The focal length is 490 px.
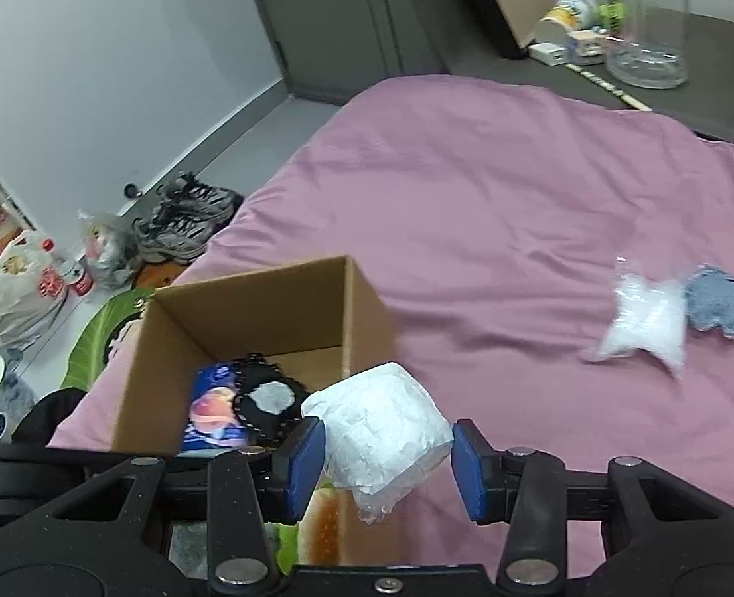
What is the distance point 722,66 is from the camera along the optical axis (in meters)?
0.515

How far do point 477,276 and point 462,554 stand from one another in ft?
0.662

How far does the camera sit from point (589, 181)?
1.284 feet

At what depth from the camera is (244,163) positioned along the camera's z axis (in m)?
1.410

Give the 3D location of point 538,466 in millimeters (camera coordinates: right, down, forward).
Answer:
(33, 33, 89)

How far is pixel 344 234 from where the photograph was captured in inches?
17.07

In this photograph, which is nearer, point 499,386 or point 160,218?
point 499,386

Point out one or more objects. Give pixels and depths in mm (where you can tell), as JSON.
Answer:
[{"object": "clear jug", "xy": [647, 11]}, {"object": "blue-grey cloth", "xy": [723, 307], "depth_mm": 272}, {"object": "white plastic bag", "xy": [640, 323], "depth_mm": 282}]

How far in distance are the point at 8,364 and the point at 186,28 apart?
1.088 m

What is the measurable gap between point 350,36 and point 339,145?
941 millimetres

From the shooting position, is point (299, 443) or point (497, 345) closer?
point (299, 443)

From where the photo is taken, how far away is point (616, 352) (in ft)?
0.948

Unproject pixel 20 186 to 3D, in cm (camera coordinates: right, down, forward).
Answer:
(-90.2, -29.3, 103.1)

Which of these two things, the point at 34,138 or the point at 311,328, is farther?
the point at 34,138

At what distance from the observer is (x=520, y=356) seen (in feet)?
1.044

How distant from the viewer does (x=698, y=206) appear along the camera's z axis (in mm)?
346

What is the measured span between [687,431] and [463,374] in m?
0.154

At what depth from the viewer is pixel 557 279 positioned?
34.6cm
